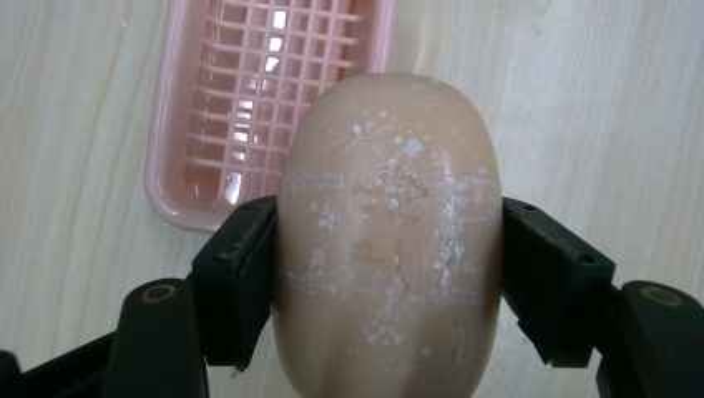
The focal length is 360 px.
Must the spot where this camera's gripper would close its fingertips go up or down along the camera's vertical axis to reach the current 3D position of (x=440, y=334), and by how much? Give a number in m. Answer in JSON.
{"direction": "down", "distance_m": 0.021}

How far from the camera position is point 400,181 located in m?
0.07

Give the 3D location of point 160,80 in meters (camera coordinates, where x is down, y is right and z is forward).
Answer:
(-0.045, -0.073, 0.136)

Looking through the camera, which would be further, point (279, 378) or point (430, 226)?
point (279, 378)

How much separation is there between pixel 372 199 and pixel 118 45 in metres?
0.16

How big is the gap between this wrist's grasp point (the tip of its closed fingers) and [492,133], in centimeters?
8.2

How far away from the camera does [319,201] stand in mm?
77

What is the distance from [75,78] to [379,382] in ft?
0.63

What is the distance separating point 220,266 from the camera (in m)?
0.07

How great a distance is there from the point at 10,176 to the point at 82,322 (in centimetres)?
7.8

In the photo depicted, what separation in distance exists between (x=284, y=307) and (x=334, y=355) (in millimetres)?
15

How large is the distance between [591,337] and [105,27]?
8.61 inches

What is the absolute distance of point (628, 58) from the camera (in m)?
0.16

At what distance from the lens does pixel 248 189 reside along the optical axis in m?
0.15

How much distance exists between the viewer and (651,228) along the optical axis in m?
0.16

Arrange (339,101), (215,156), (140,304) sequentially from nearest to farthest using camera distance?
1. (140,304)
2. (339,101)
3. (215,156)

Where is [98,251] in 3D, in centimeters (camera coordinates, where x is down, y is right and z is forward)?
(2.5, -12.0, 16.9)

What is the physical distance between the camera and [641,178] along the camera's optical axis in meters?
0.16

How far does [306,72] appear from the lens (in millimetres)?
155

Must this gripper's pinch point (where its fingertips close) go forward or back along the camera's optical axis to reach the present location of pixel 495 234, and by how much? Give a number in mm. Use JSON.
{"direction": "back", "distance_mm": 31}

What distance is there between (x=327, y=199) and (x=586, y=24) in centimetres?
16.1

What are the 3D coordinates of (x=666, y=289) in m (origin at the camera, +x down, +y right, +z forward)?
(0.017, 0.058, 0.066)

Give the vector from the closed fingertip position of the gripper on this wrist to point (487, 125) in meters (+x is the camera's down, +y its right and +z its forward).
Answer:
(-0.041, 0.052, 0.050)

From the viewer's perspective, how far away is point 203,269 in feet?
0.22

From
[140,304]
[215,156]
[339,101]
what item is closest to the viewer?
[140,304]

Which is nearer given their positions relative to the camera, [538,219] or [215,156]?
[538,219]
